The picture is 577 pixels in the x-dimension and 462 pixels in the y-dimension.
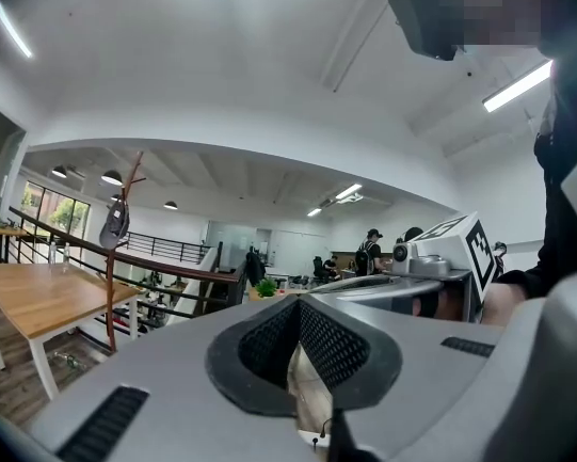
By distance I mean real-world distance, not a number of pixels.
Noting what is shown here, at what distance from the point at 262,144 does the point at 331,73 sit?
1.272m

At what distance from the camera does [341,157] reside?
1.553 metres

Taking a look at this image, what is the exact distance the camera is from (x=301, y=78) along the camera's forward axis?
154.3 centimetres

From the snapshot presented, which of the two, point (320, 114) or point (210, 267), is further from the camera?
point (210, 267)

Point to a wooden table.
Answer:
(36, 301)

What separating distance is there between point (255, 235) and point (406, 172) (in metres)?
5.981

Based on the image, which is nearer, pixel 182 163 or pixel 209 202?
pixel 182 163

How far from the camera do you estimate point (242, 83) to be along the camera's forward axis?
1.432 meters

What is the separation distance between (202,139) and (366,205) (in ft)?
16.104

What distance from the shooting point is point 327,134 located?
1.555 metres

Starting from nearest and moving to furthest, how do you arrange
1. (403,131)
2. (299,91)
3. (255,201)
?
(299,91)
(403,131)
(255,201)

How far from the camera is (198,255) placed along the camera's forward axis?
6.415 meters

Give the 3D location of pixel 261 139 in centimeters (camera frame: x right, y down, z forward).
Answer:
(-26.7, -87.7, 140.3)

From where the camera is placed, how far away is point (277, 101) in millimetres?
1490

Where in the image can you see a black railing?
(163, 261)

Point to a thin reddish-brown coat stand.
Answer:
(110, 289)

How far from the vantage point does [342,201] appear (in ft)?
13.636

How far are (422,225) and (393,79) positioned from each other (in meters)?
3.118

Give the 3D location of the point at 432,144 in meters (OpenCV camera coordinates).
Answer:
(2.477, -1.456, 1.941)

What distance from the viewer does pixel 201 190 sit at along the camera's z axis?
239.47 inches
